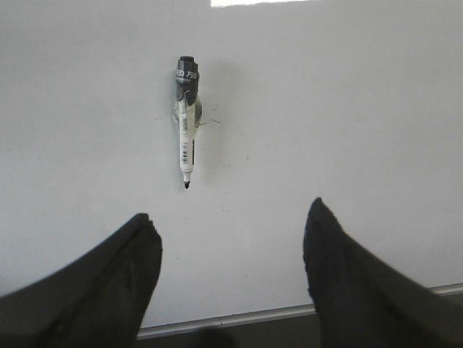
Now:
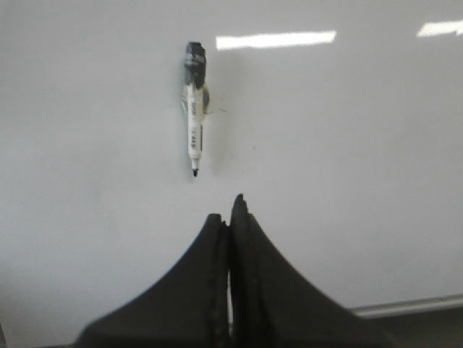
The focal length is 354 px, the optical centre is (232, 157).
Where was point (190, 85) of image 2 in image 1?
[182, 102]
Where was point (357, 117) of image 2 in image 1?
[353, 128]
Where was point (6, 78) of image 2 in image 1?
out of view
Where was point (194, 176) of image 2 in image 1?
[186, 188]
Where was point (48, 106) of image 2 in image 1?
[31, 118]
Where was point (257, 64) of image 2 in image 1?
[252, 75]
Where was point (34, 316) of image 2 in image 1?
hidden
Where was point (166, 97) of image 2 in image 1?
[156, 109]
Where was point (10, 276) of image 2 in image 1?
[3, 282]
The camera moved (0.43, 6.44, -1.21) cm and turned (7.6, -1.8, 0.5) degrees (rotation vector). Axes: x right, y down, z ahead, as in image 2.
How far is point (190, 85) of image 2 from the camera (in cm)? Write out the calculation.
Match in image 1: (182, 102)
Lens distortion: small
Without the rotation = (182, 102) rotated by (-7.6, 1.8, -0.5) degrees = (194, 150)
Disparity in y = 150 − 85 = 65 px
Pixels from centre = 150 − 157 = -7 px
Depth = (focal length × move down − pixels from centre × move ahead) / disparity = (354 × 6.44 − (-7) × (-1.21)) / 65 = (2279.76 − 8.47) / 65 = 2271.29 / 65 = 34.9 cm
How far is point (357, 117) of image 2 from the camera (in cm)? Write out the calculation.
Match in image 1: (353, 128)
Lens distortion: small
Without the rotation = (353, 128) rotated by (-7.6, 1.8, -0.5) degrees = (365, 174)
Disparity in y = 174 − 117 = 57 px
Pixels from centre = 174 − 157 = 17 px
Depth = (focal length × move down − pixels from centre × move ahead) / disparity = (354 × 6.44 − 17 × (-1.21)) / 57 = (2279.76 − (-20.57)) / 57 = 2300.33 / 57 = 40.4 cm
